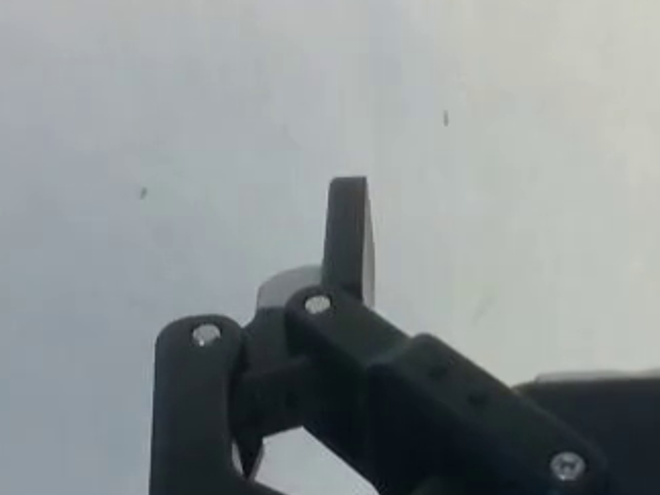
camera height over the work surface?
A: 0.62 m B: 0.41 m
B: 0.41 m

